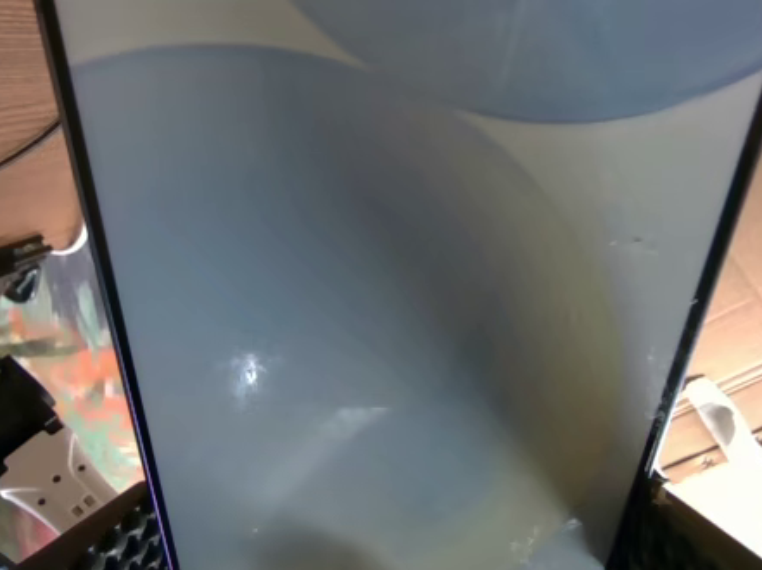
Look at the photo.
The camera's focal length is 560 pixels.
Question: How far is the phone at (412,189) from where the fingertips are in cm? Leave out the unit.
Answer: 5.7

